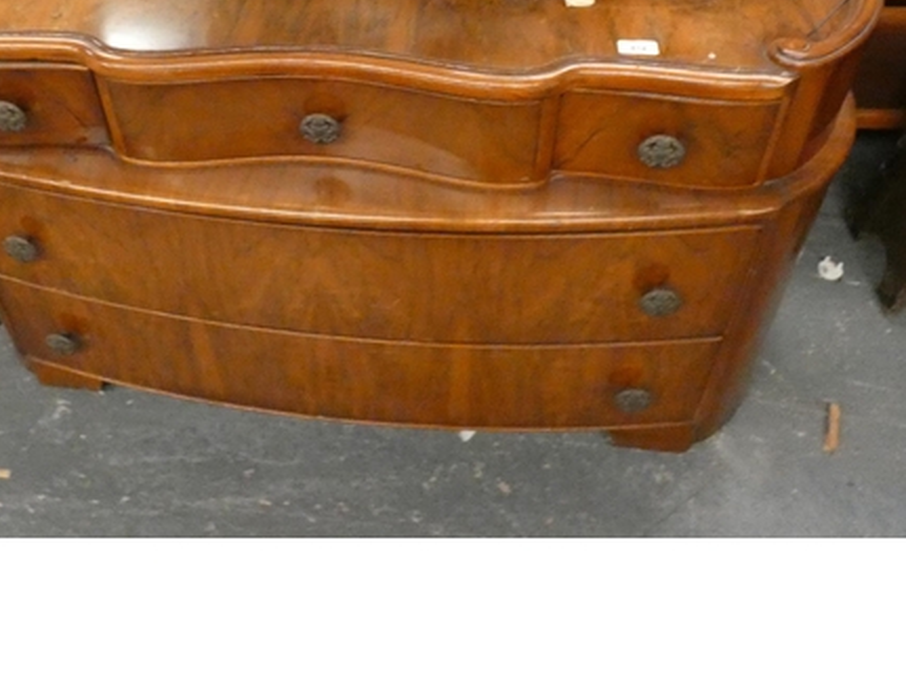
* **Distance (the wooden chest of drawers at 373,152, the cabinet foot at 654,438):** 67 cm
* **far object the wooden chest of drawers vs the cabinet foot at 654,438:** The cabinet foot
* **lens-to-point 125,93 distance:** 156 cm
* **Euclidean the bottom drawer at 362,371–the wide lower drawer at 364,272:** 21 cm
